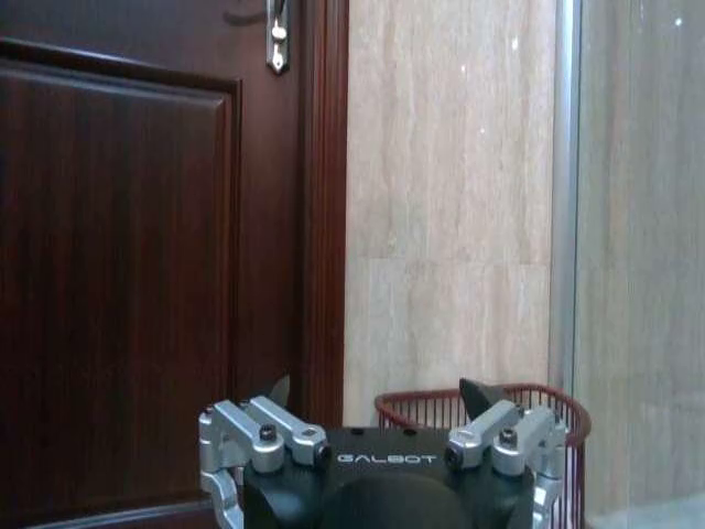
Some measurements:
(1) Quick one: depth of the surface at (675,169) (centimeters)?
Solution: 93.7 cm or so.
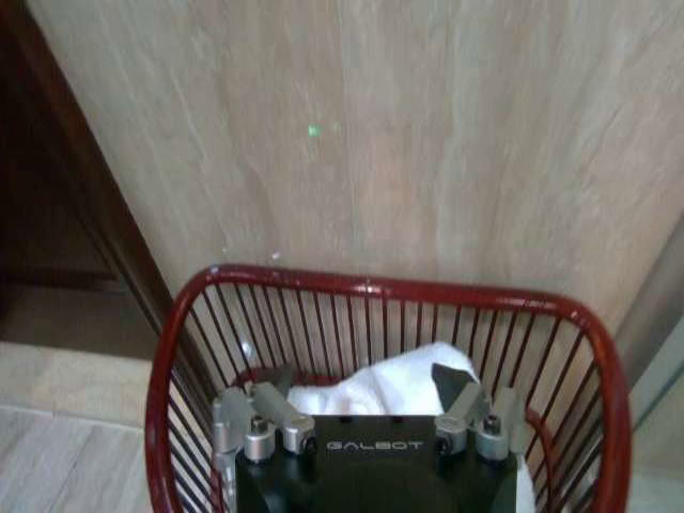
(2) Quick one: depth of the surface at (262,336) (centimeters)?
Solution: 43.4 cm or so.
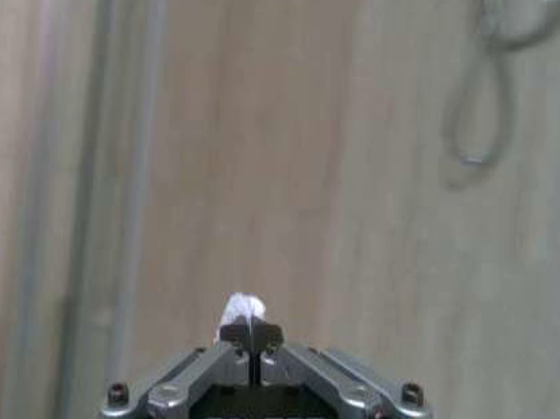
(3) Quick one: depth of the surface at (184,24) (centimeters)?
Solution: 100.7 cm or so.
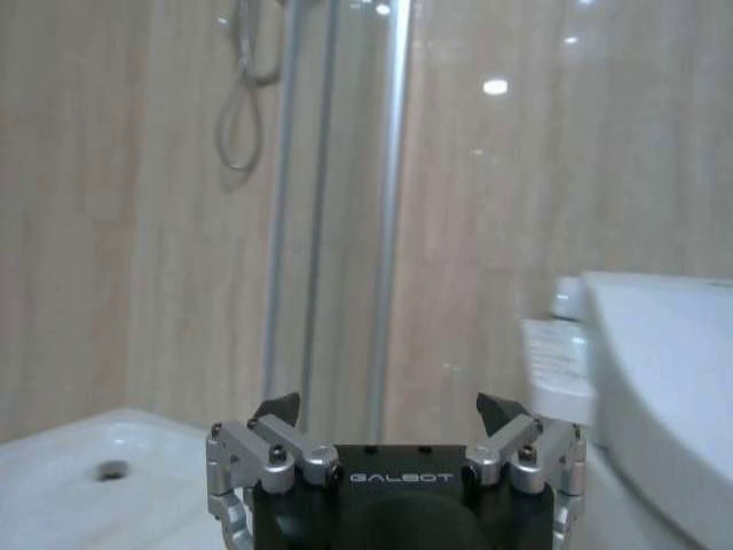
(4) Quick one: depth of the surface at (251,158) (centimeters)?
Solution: 113.3 cm or so.
